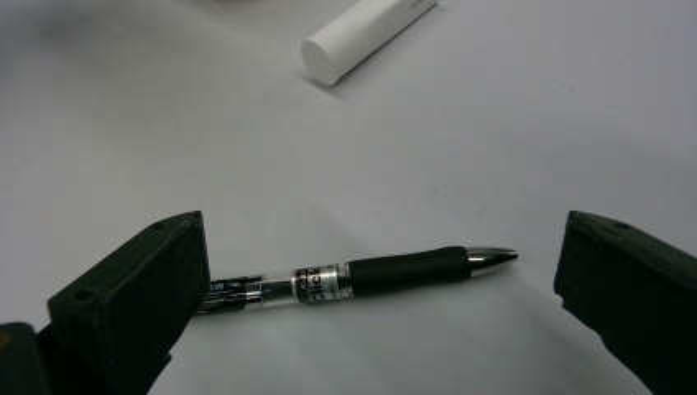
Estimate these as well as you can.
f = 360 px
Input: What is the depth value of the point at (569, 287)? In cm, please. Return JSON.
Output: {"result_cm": 8}
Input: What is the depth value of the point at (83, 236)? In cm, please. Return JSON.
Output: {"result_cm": 16}
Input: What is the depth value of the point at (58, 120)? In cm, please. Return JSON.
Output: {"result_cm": 21}
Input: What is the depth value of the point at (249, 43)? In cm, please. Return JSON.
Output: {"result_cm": 22}
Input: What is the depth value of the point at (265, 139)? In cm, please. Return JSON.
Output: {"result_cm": 17}
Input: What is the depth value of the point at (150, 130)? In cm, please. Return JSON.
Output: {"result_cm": 19}
